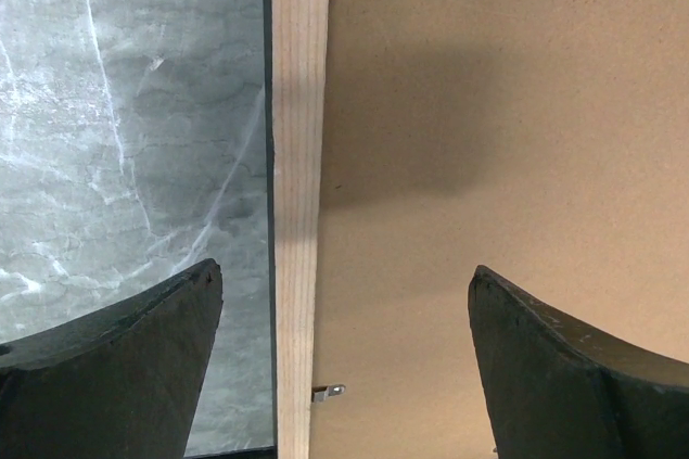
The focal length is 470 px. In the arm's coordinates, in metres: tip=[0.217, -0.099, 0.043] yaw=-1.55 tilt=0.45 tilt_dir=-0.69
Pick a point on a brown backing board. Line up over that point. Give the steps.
Brown backing board: pixel (574, 105)
Where the gripper would land: (323, 222)
Offset right in the image: about 0.096 m
Offset up in the image: about 0.038 m
Image right, in the arm's axes = (cos(yaw), sin(yaw)) = (cos(-1.55), sin(-1.55)) = (0.021, -1.000)
Image up, in the arm's axes = (-sin(yaw), cos(yaw)) = (1.000, 0.021)
Move = offset right * image right + offset up * image up = 0.096 * (0.021, -1.000) + 0.038 * (1.000, 0.021) = (0.040, -0.095) m
Goal = tip + move = (0.217, -0.099) + (0.040, -0.095) = (0.257, -0.194) m
Length of the move = sqrt(0.040^2 + (-0.095)^2) = 0.103 m
Already lined up (within 0.02 m)? 0.103 >= 0.02, so no
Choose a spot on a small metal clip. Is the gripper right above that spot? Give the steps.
Small metal clip: pixel (326, 392)
Where the gripper would land: (323, 222)
Offset right in the image: about -0.002 m
Offset up in the image: about -0.100 m
Image right, in the arm's axes = (cos(yaw), sin(yaw)) = (cos(-1.55), sin(-1.55)) = (0.021, -1.000)
Image up, in the arm's axes = (-sin(yaw), cos(yaw)) = (1.000, 0.021)
Move = offset right * image right + offset up * image up = -0.002 * (0.021, -1.000) + (-0.100) * (1.000, 0.021) = (-0.100, 0.000) m
Goal = tip + move = (0.217, -0.099) + (-0.100, 0.000) = (0.117, -0.099) m
Length of the move = sqrt((-0.100)^2 + 0.000^2) = 0.100 m
Lined up (within 0.02 m)? 0.100 >= 0.02, so no
